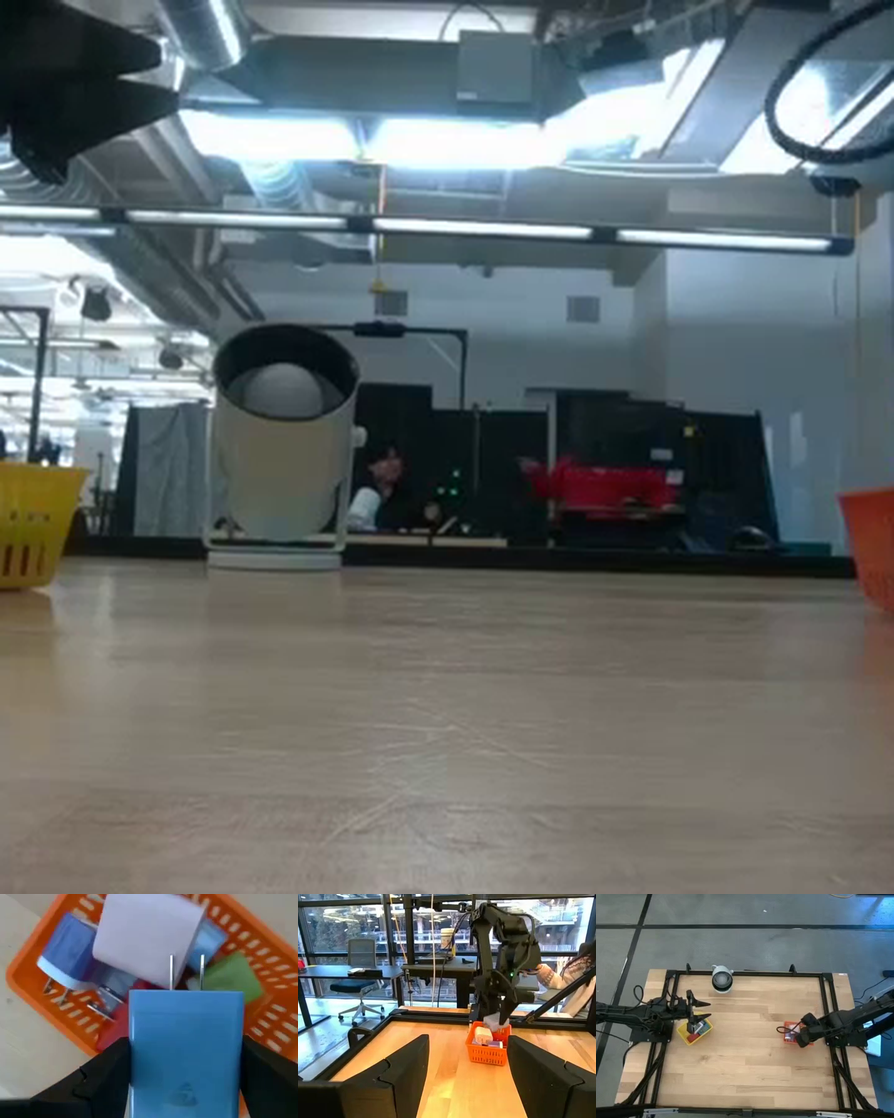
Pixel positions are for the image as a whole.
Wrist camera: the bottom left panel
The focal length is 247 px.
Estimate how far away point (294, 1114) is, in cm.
6.4
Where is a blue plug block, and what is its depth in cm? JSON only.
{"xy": [185, 1057], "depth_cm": 9.3}
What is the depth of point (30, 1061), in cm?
20.6
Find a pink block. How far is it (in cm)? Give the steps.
Position in the image: (144, 935)
Edges: (101, 913), (190, 949)
Size in pixels = √((190 − 101)² + (949 − 913)²) = 96 px
Actual size ≈ 4.2 cm
Distance from the camera = focal length × actual size ÷ size in pixels = 247 × 4.2 ÷ 96 = 10.8 cm
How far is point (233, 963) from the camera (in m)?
0.133
